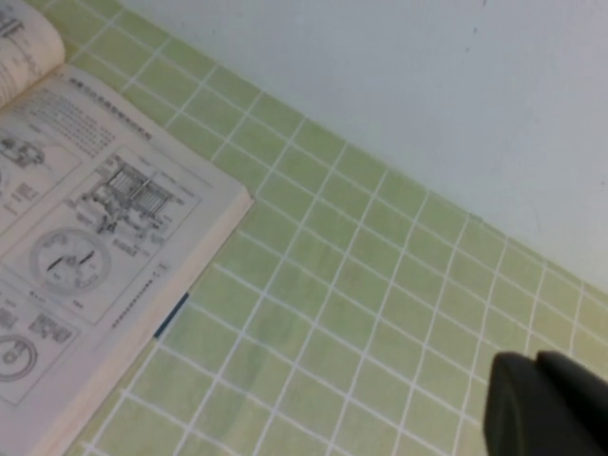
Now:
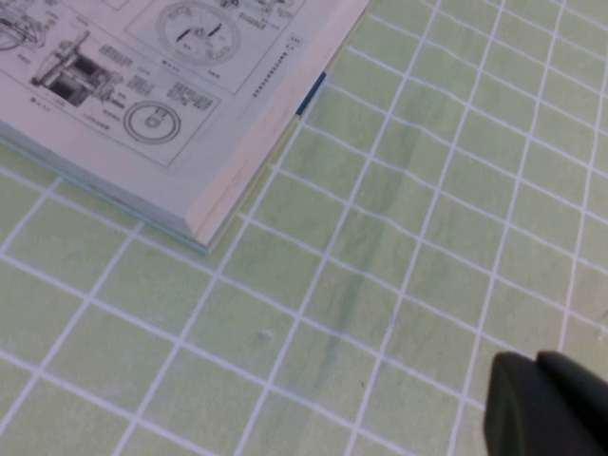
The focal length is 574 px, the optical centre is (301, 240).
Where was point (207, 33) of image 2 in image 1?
[79, 261]
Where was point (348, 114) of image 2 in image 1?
[203, 334]
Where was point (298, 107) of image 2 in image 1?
[157, 330]
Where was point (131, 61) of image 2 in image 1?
[0, 293]
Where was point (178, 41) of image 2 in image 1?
[48, 270]
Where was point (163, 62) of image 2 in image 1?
[31, 293]
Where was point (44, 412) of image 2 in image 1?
out of view
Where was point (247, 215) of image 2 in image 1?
[90, 443]
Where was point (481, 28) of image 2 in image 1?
[339, 244]
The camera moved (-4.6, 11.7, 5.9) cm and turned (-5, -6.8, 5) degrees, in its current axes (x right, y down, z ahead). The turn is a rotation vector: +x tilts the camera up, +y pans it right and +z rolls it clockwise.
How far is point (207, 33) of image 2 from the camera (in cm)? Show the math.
Same point in image 1: (79, 261)
Lens distortion: small
Without the rotation = (79, 261) rotated by (5, 6.8, -5) degrees = (155, 227)
Parallax in y = 227 - 33 = 194 px
Pixels from centre = 227 - 240 = -13 px
Depth = (focal length · move down - pixels from centre · move ahead) / parallax = (574 · 11.7 - (-13) · 5.9) / 194 = (6715.8 - (-76.7)) / 194 = 6792.5 / 194 = 35.0 cm
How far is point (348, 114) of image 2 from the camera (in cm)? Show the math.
Same point in image 1: (203, 334)
Lens distortion: small
Without the rotation = (203, 334) rotated by (5, 6.8, -5) degrees = (279, 287)
Parallax in y = 287 - 114 = 173 px
Pixels from centre = 287 - 240 = 47 px
Depth = (focal length · move down - pixels from centre · move ahead) / parallax = (574 · 11.7 - 47 · 5.9) / 173 = (6715.8 - 277.3) / 173 = 6438.5 / 173 = 37.2 cm
